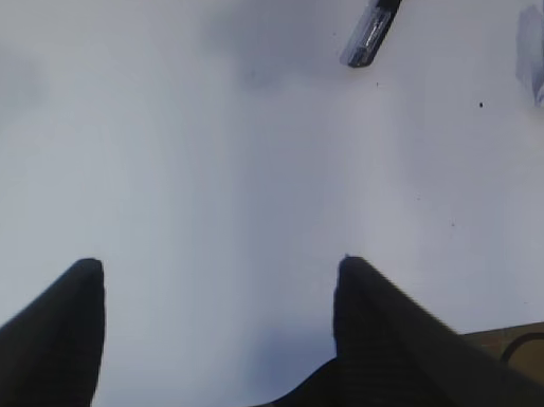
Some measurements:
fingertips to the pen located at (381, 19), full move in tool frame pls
Right 9.7 cm, up 3.9 cm, forward 21.8 cm.
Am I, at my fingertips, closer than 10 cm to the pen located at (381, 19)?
Nope.
